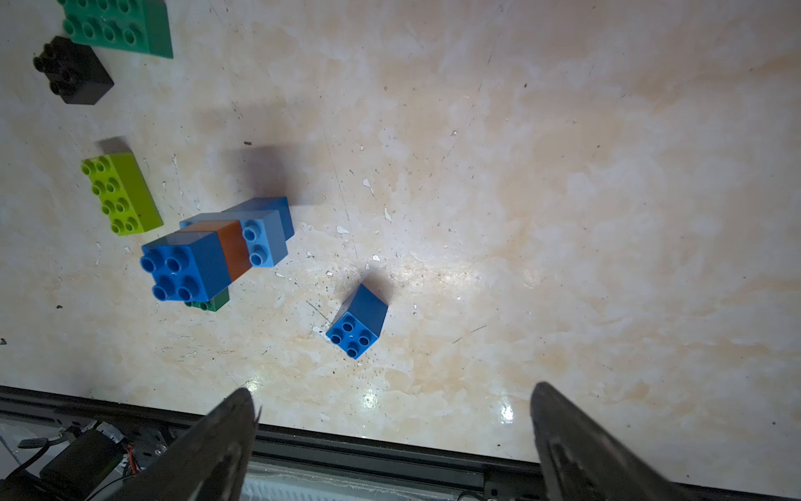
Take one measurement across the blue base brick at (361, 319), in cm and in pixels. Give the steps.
Physical size ~ 4.8 cm
Endpoints: (339, 346), (379, 299)
Apparent size = sqrt((379 - 339)**2 + (346 - 299)**2) = 62 px
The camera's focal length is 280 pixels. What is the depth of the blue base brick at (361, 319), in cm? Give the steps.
Distance = focal length * physical size / apparent size = 280 * 4.8 / 62 = 21.7 cm
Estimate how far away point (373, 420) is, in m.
0.30
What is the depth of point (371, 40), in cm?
18.1
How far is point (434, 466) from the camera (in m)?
0.31
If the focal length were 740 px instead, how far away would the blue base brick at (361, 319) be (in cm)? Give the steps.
Distance = focal length * physical size / apparent size = 740 * 4.8 / 62 = 57.3 cm
